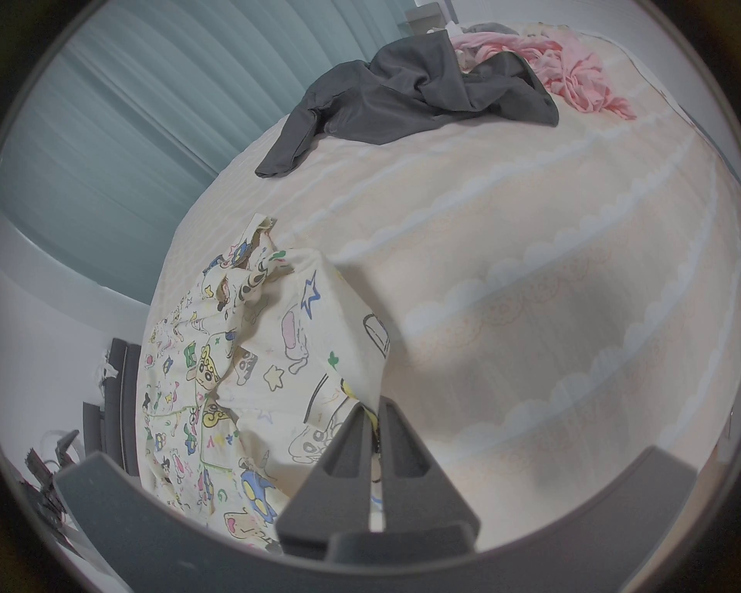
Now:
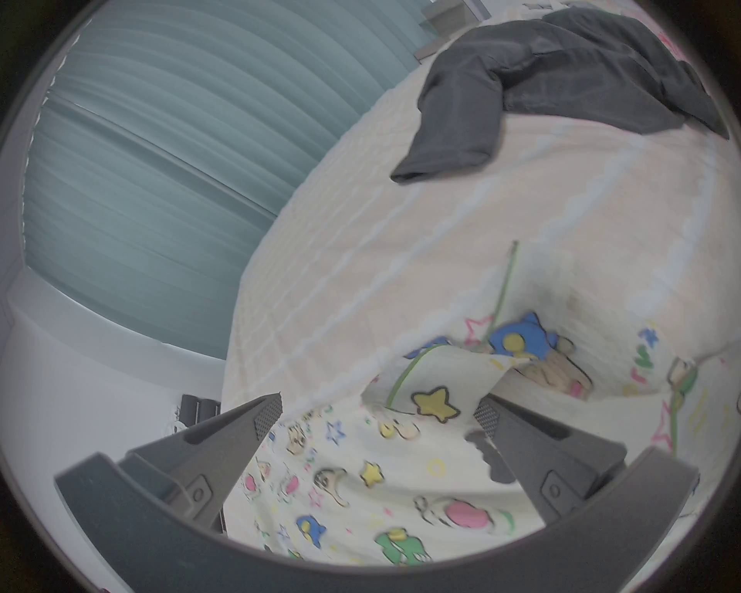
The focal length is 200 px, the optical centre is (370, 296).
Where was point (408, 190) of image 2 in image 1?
[262, 182]
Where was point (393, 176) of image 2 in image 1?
[256, 172]
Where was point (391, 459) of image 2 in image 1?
[199, 307]
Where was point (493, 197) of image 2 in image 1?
[276, 192]
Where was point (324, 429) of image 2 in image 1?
[186, 305]
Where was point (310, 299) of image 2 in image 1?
[205, 242]
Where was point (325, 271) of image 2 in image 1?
[216, 225]
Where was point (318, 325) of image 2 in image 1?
[203, 256]
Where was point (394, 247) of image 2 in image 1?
[240, 214]
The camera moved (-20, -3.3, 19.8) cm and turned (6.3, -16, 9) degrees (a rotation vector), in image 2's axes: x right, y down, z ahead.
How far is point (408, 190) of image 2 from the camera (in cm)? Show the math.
Same point in image 1: (262, 182)
Lens distortion: too large to triangulate
Depth by eye ≈ 23.7 cm
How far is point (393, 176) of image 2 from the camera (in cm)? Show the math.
Same point in image 1: (256, 172)
Lens distortion: too large to triangulate
Depth by eye ≈ 23.6 cm
